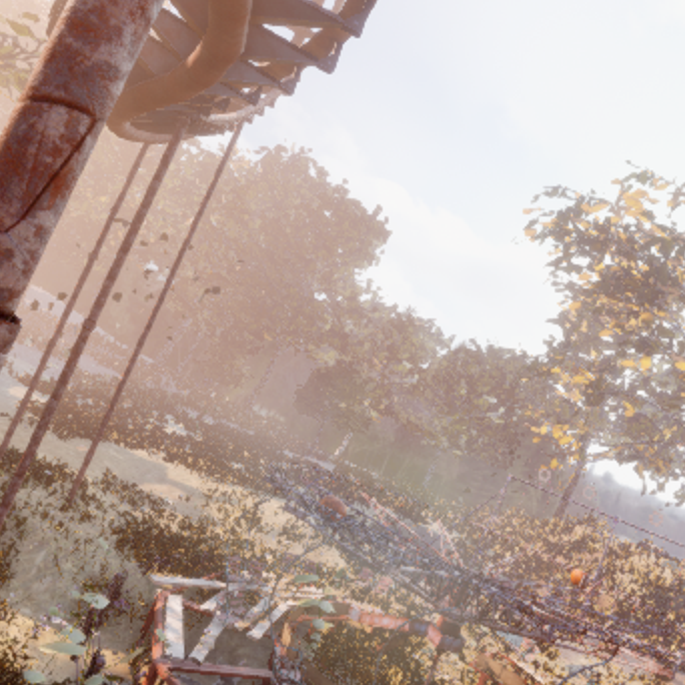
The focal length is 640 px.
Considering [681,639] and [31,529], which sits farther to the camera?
[681,639]

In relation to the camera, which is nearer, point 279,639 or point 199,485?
point 279,639

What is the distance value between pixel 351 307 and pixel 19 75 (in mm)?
52624

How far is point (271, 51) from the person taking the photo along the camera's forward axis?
7.07 m

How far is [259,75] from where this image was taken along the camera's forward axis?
26.4ft

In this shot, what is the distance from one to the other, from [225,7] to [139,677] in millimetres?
11535

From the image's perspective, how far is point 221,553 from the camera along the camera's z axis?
62.5ft

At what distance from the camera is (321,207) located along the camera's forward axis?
221 ft

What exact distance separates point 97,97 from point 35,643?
13.0 metres

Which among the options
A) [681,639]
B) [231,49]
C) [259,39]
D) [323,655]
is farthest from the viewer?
[681,639]

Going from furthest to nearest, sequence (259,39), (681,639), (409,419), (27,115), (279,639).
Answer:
(409,419), (681,639), (279,639), (259,39), (27,115)

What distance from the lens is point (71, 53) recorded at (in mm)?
1415

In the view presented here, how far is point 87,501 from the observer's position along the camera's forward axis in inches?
717

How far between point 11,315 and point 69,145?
0.37m

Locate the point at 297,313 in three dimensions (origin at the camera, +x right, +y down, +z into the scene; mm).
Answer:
(-4049, -2745, 66083)

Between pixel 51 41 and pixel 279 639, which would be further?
pixel 279 639

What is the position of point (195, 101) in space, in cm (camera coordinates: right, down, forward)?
(-198, -336, 953)

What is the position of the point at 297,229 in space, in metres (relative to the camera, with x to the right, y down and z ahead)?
(-4.23, -11.81, 69.87)

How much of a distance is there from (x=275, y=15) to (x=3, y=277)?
18.0ft

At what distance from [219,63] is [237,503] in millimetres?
22926

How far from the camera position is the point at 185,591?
15.9 metres

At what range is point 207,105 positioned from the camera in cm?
968

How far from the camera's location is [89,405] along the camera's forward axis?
36.1m
